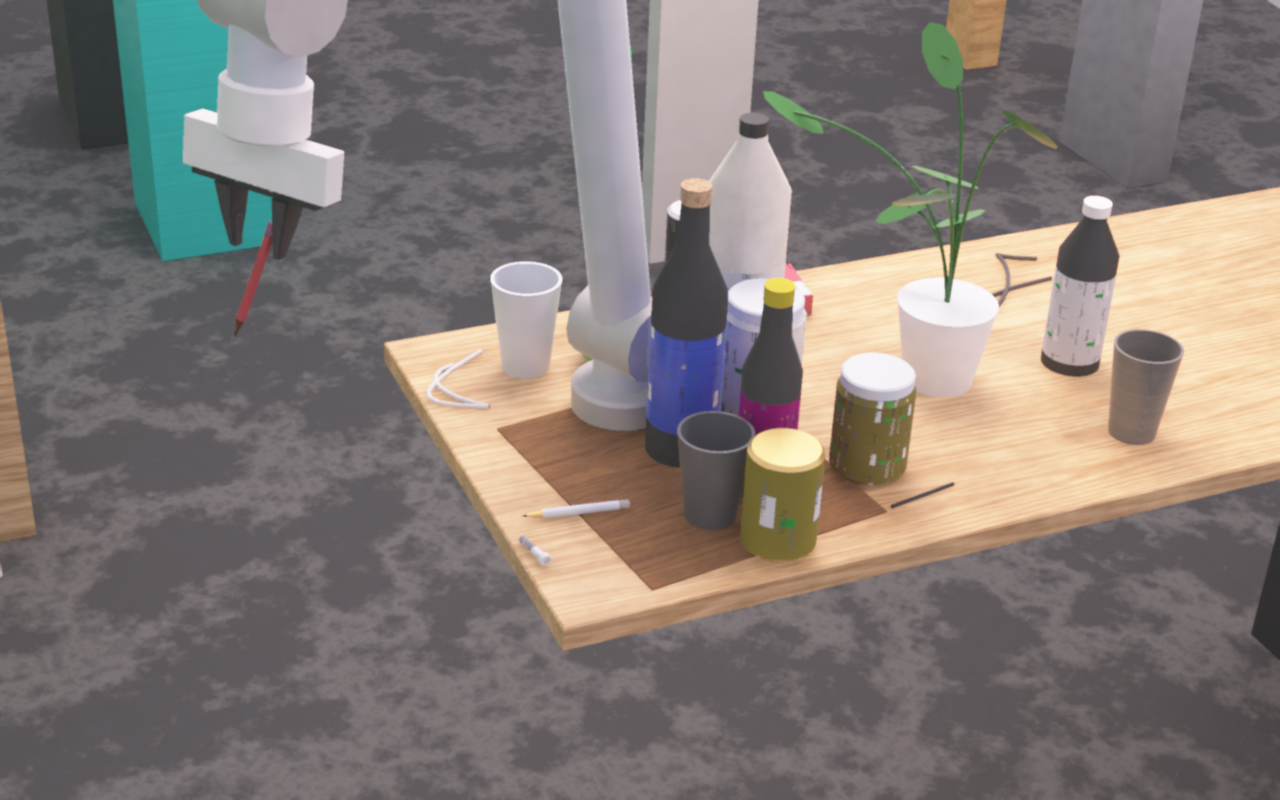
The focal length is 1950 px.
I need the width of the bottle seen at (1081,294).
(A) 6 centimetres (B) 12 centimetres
A
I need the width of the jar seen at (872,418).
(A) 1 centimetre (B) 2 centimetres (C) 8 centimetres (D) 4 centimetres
C
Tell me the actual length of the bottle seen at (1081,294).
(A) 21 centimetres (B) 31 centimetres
A
